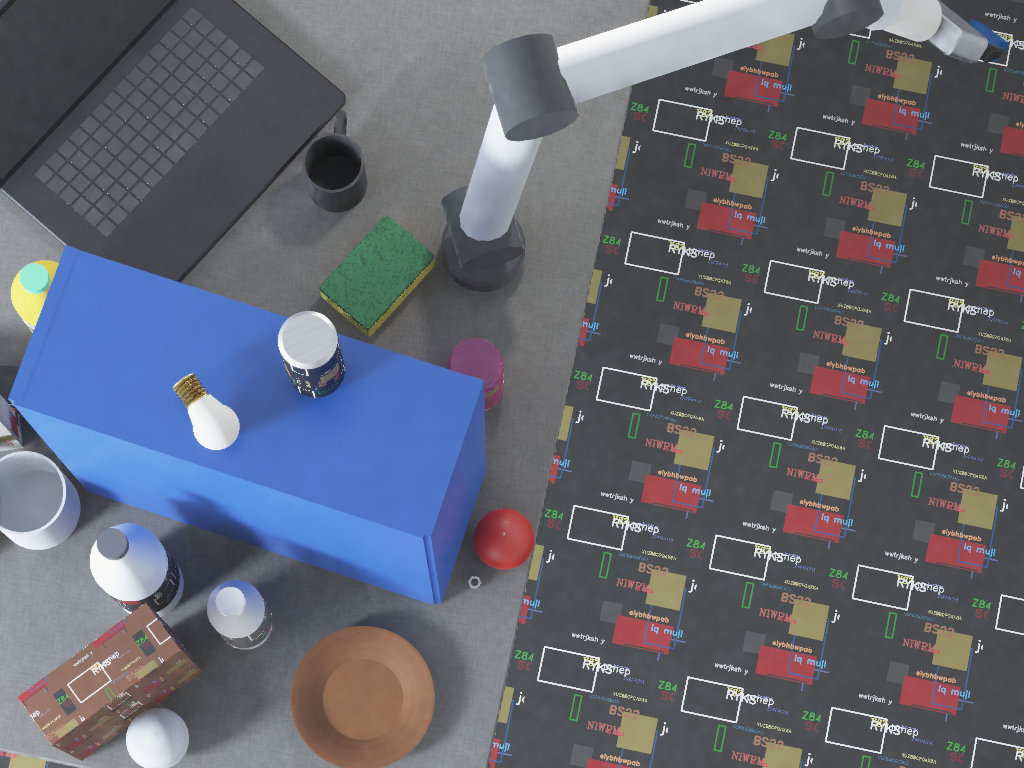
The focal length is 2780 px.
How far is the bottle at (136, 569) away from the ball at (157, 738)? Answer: That's roughly 0.7 feet.
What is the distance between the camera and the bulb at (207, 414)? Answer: Depth: 8.4 feet.
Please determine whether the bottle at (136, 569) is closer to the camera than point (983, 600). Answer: Yes
